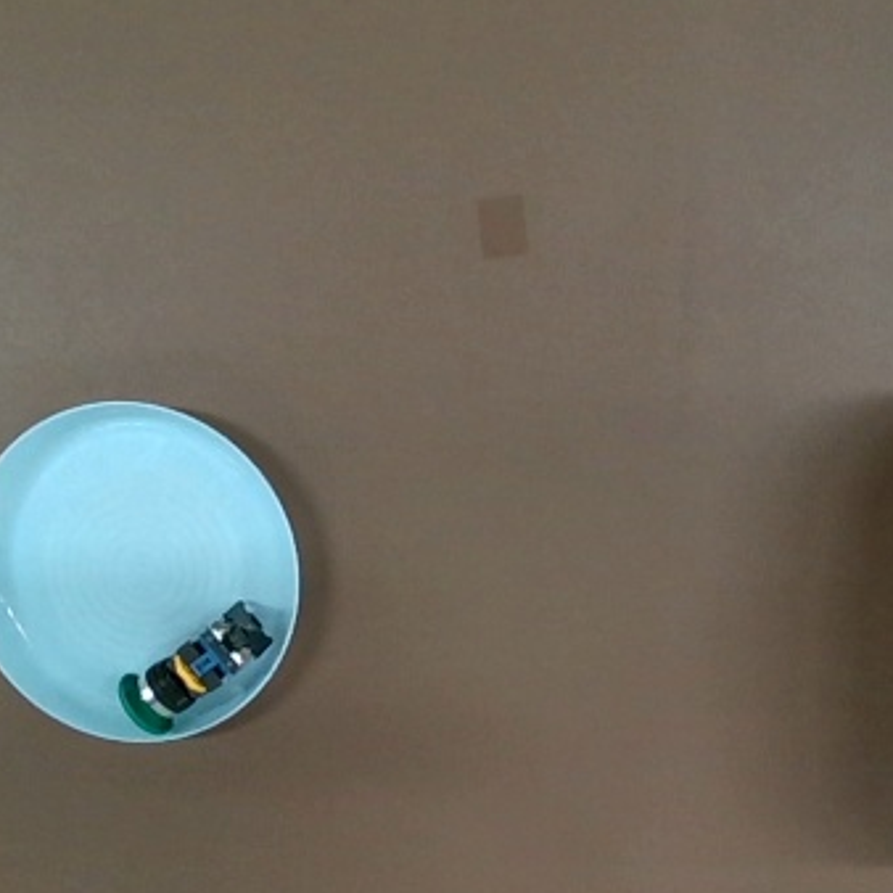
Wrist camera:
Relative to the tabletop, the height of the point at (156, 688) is 0.032 m.
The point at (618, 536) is 0.000 m above the tabletop.
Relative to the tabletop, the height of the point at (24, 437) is 0.017 m.
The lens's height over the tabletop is 0.537 m.
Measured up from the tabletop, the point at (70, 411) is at 0.018 m.
